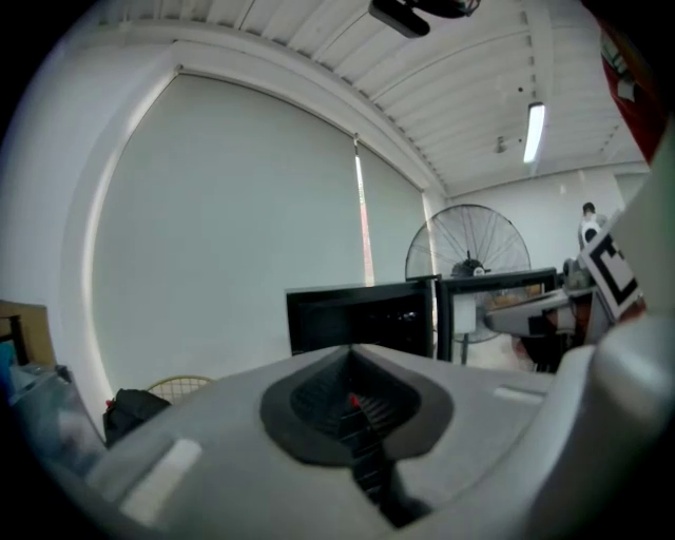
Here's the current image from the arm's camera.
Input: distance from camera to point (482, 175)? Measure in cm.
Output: Its depth is about 220.7 centimeters.
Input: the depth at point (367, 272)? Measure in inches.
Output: Close to 53.0 inches.
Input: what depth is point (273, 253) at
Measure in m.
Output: Maybe 0.859 meters.
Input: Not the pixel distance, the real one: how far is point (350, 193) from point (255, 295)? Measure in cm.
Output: Best guess: 109.1 centimeters.
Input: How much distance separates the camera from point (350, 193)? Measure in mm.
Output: Looks like 1303 millimeters.
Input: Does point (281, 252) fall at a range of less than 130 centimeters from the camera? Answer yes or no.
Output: yes
